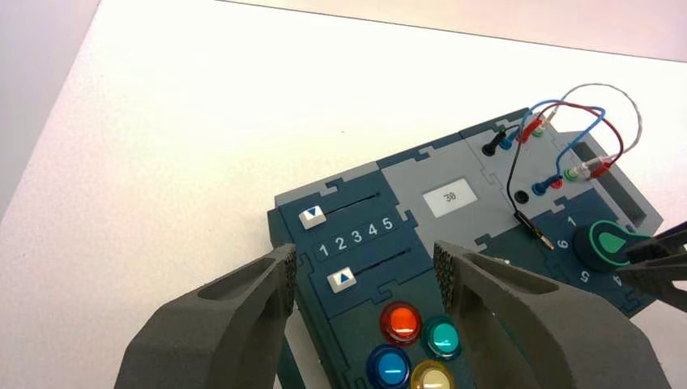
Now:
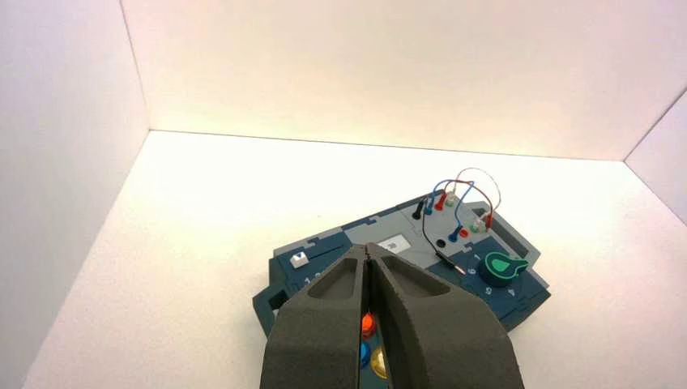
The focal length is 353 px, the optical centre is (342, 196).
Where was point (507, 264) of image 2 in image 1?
[622, 242]
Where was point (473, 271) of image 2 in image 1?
[565, 245]
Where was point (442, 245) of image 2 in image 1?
[523, 199]
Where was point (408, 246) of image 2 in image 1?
[474, 199]
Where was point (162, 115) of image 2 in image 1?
out of view
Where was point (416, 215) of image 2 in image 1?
[489, 150]
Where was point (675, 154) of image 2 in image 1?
out of view
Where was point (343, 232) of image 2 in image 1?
[379, 171]
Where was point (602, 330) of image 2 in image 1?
out of view
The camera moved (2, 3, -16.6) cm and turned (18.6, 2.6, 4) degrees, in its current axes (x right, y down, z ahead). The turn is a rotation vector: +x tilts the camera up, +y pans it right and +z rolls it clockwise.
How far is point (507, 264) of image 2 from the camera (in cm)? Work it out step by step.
Same point in image 1: (622, 242)
Lens distortion: small
With the camera's turn undone = (622, 242) rotated by (-18.6, -2.6, -4) degrees = (627, 343)
Disparity in x = 627 − 507 = 120 px
Pixels from centre = 627 − 342 = 285 px
Depth = (focal length × move right − pixels from centre × move ahead) ÷ disparity = (353 × 2 − 285 × (-16.6)) ÷ 120 = (706 − (-4731)) ÷ 120 = 5437 ÷ 120 = 45.3 cm
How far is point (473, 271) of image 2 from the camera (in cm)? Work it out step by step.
Same point in image 1: (565, 245)
Lens distortion: small
With the camera's turn undone = (565, 245) rotated by (-18.6, -2.6, -4) degrees = (570, 351)
Disparity in x = 570 − 473 = 97 px
Pixels from centre = 570 − 342 = 228 px
Depth = (focal length × move right − pixels from centre × move ahead) ÷ disparity = (353 × 2 − 228 × (-16.6)) ÷ 97 = (706 − (-3784.8)) ÷ 97 = 4490.8 ÷ 97 = 46.3 cm
